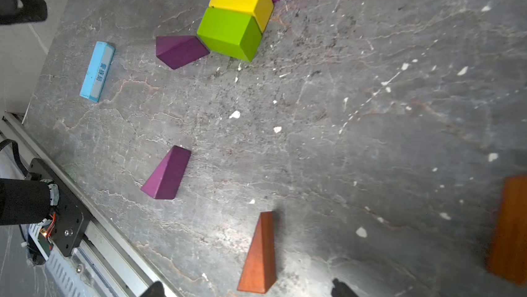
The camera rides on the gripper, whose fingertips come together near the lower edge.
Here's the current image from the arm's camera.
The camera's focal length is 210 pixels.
sideways alignment to the orange wedge: 0.5 cm to the right
end effector approach distance the orange wedge: 6.1 cm
